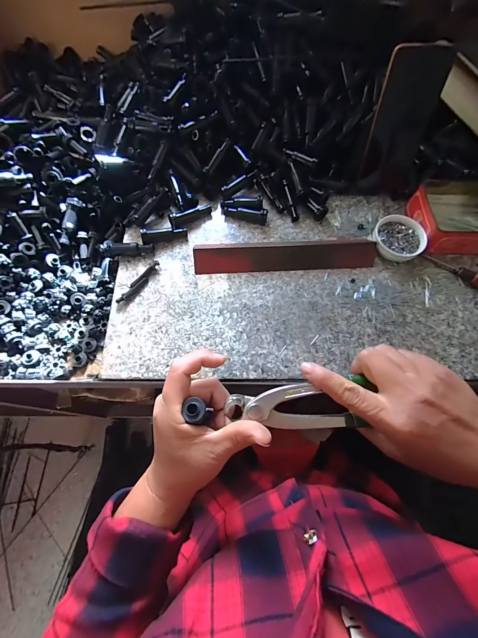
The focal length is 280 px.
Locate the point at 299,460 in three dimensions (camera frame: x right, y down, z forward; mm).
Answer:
(111, 261, 518)

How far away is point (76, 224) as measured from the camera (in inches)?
16.34

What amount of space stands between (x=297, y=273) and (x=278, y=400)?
0.233m

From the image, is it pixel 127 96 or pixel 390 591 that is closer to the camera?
pixel 390 591

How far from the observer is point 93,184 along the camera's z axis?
426 millimetres

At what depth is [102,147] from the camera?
42.8cm

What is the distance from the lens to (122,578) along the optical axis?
0.750 feet

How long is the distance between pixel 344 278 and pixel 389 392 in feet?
0.771

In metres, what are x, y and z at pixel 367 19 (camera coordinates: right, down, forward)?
(0.197, -0.457, 0.435)

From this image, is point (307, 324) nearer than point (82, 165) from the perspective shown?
Yes

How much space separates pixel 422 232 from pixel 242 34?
0.428 metres

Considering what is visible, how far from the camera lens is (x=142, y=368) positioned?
0.355 m

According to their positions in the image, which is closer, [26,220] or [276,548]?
[276,548]

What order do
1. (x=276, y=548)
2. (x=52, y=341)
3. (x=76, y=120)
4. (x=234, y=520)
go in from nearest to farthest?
(x=276, y=548) → (x=234, y=520) → (x=52, y=341) → (x=76, y=120)

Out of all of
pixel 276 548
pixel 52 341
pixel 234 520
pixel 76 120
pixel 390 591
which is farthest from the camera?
pixel 76 120

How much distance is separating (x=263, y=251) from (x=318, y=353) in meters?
0.173

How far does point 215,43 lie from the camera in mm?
461

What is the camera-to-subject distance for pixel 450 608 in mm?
178

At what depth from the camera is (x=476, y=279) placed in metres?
0.402

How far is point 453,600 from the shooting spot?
0.179 meters

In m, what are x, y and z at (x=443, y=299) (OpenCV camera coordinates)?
(0.294, -0.028, 0.404)

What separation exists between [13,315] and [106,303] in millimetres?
112

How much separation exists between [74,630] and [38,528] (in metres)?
1.038
